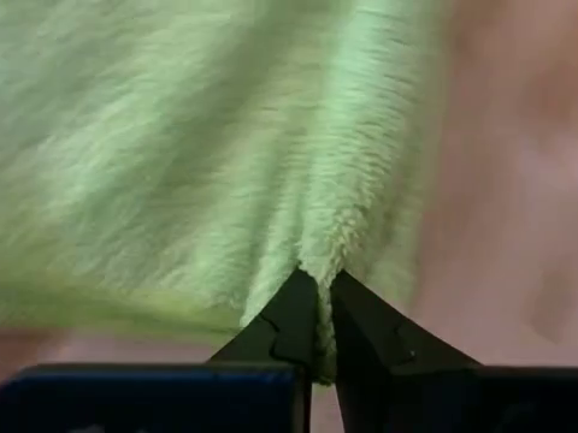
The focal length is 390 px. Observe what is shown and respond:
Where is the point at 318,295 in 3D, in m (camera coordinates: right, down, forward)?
(0.007, 0.018, 0.089)

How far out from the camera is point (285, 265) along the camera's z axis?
0.103m

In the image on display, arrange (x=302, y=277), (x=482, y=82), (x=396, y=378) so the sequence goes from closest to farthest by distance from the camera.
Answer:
(x=396, y=378) < (x=302, y=277) < (x=482, y=82)

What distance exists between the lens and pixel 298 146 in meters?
0.110

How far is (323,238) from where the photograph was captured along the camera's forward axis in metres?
0.096

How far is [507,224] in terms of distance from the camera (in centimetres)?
17.5

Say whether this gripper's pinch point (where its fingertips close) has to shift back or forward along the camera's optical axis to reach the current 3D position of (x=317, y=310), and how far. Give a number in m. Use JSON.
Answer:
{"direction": "back", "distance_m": 0.027}

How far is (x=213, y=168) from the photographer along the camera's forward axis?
109mm

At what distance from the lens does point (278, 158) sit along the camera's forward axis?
110mm

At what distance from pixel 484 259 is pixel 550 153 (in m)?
0.064

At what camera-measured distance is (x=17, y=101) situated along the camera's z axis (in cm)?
9.2

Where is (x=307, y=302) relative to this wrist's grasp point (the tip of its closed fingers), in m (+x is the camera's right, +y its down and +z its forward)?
(-0.007, -0.002, -0.028)

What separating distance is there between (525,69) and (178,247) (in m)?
0.168

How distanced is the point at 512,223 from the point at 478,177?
0.031 metres

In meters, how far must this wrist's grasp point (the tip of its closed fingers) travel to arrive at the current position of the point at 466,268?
0.087

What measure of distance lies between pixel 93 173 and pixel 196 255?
0.033 m

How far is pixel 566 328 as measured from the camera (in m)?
0.199

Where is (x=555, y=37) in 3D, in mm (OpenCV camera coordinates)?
(124, -83, 179)

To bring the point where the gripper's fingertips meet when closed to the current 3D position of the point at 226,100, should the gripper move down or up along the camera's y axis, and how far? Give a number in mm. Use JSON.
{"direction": "up", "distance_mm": 53}

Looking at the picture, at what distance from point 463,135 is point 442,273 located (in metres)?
0.058

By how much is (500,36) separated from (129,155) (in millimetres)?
158

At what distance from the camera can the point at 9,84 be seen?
0.299 ft

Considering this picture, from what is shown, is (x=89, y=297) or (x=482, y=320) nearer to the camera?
(x=89, y=297)

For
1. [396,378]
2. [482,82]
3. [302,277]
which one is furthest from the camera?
[482,82]

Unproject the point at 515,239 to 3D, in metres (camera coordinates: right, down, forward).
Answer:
(0.105, 0.011, 0.179)

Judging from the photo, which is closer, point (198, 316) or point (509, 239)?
point (198, 316)

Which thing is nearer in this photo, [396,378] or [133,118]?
[396,378]
